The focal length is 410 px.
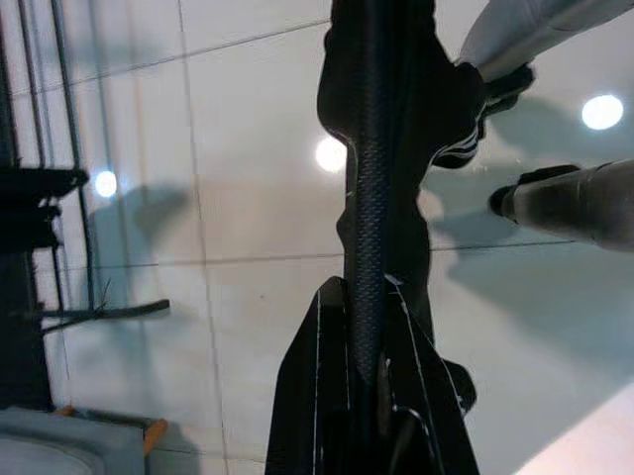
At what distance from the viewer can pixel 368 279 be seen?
7.6 centimetres

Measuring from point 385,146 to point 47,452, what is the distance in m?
1.09

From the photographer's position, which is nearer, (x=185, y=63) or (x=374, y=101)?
(x=374, y=101)

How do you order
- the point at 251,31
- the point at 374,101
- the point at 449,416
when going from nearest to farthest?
the point at 449,416 < the point at 374,101 < the point at 251,31

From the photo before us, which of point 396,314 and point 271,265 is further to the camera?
point 271,265

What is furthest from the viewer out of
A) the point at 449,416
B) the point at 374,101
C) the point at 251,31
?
the point at 251,31

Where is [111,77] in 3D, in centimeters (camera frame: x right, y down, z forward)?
(-53.7, -41.1, 102.8)

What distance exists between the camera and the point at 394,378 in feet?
0.23

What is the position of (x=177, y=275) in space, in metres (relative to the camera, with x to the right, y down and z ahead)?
(-0.370, 0.102, 1.044)

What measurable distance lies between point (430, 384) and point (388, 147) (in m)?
0.05

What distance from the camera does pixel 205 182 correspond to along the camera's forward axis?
3.283 feet

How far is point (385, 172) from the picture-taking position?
0.273ft

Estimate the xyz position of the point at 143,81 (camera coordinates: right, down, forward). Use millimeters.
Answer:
(-450, -396, 1017)

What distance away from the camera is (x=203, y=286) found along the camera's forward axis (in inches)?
40.37

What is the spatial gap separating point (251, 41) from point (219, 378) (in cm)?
83.7

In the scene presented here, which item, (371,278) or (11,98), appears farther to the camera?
(11,98)

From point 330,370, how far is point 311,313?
16 millimetres

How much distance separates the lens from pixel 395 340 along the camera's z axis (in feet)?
0.25

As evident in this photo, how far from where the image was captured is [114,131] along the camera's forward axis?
1052 millimetres

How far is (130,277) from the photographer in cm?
108.7

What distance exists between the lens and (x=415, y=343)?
76 mm
